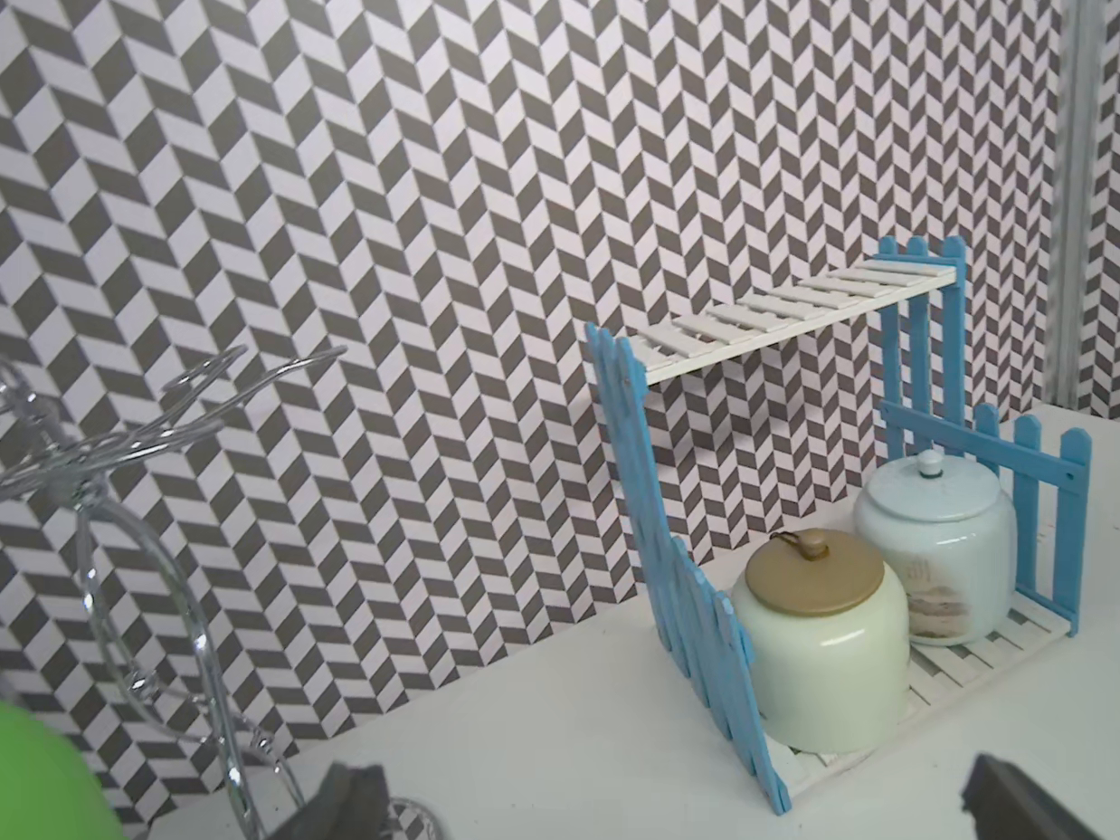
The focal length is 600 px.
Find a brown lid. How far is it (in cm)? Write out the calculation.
Position in the image: (813, 573)
Edges: (745, 572), (885, 572)
Size in the image = 885 - 745 = 140 px
Real size ≈ 9.4 cm
Depth = focal length * real size / size in the image = 600 * 9.4 / 140 = 40.3 cm
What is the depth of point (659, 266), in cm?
60.2
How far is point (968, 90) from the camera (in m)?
0.703
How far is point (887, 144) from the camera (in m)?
0.677
